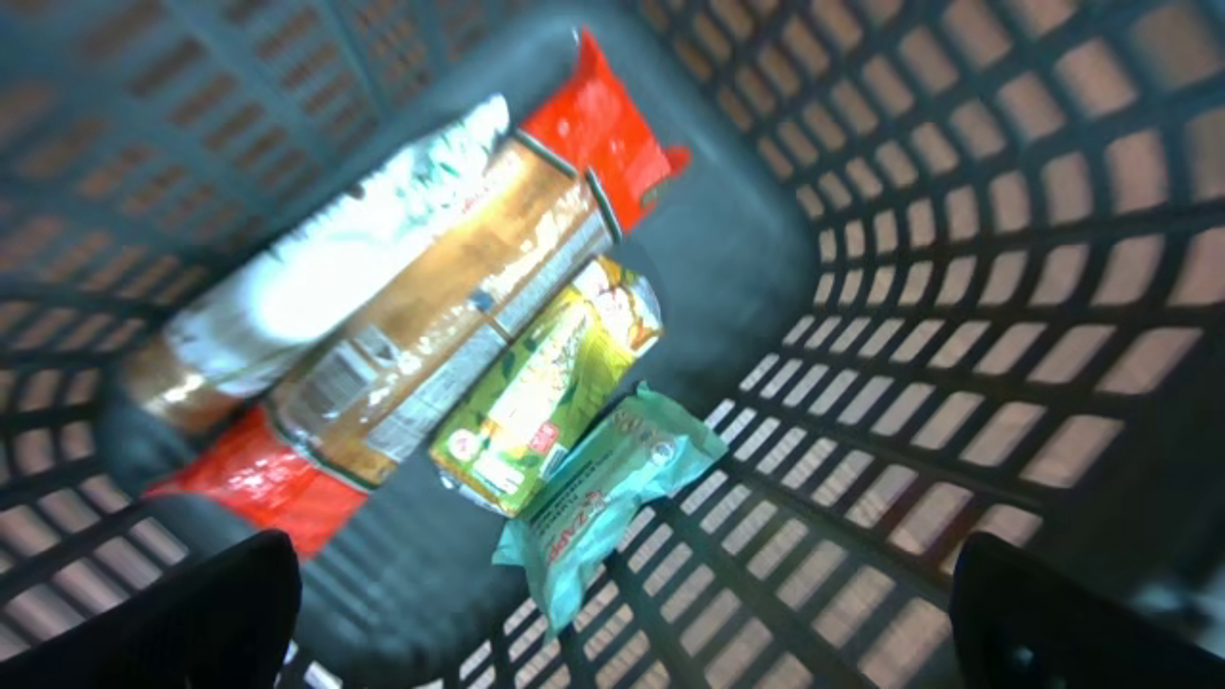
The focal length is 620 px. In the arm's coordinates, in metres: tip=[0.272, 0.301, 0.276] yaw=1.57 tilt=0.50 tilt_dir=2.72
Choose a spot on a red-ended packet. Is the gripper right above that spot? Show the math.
Red-ended packet: pixel (282, 469)
Spot straight below the gripper: (516, 414)
Error right in the picture ≈ -0.106 m
Error up in the picture ≈ -0.024 m
Picture right, in the arm's axes = (cos(yaw), sin(yaw)) = (cos(1.57), sin(1.57)) = (0.001, 1.000)
Picture up, in the arm's axes = (-sin(yaw), cos(yaw)) = (-1.000, 0.001)
Move = error right × picture right + error up × picture up = -0.106 × (0.001, 1.000) + (-0.024) × (-1.000, 0.001) = (0.024, -0.106) m
Goal = tip + move = (0.272, 0.301) + (0.024, -0.106) = (0.296, 0.195) m
Distance to move = √(0.024² + (-0.106)²) = 0.109 m
Lined up (within 0.02 m)? 0.109 ≥ 0.02, so no
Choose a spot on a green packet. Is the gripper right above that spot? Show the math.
Green packet: pixel (653, 448)
Spot straight below the gripper: (516, 414)
Error right in the picture ≈ 0.065 m
Error up in the picture ≈ -0.016 m
Picture right, in the arm's axes = (cos(yaw), sin(yaw)) = (cos(1.57), sin(1.57)) = (0.001, 1.000)
Picture up, in the arm's axes = (-sin(yaw), cos(yaw)) = (-1.000, 0.001)
Move = error right × picture right + error up × picture up = 0.065 × (0.001, 1.000) + (-0.016) × (-1.000, 0.001) = (0.016, 0.065) m
Goal = tip + move = (0.272, 0.301) + (0.016, 0.065) = (0.288, 0.366) m
Distance to move = √(0.016² + 0.065²) = 0.067 m
Lined up (within 0.02 m)? 0.067 ≥ 0.02, so no
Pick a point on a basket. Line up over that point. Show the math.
Basket: pixel (929, 240)
Spot straight below the gripper: (516, 414)
Error right in the picture ≈ 0.189 m
Error up in the picture ≈ 0.085 m
Picture right, in the arm's axes = (cos(yaw), sin(yaw)) = (cos(1.57), sin(1.57)) = (0.001, 1.000)
Picture up, in the arm's axes = (-sin(yaw), cos(yaw)) = (-1.000, 0.001)
Move = error right × picture right + error up × picture up = 0.189 × (0.001, 1.000) + 0.085 × (-1.000, 0.001) = (-0.085, 0.189) m
Goal = tip + move = (0.272, 0.301) + (-0.085, 0.189) = (0.187, 0.490) m
Distance to move = √((-0.085)² + 0.189²) = 0.207 m
Already lined up (within 0.02 m)? 0.207 ≥ 0.02, so no
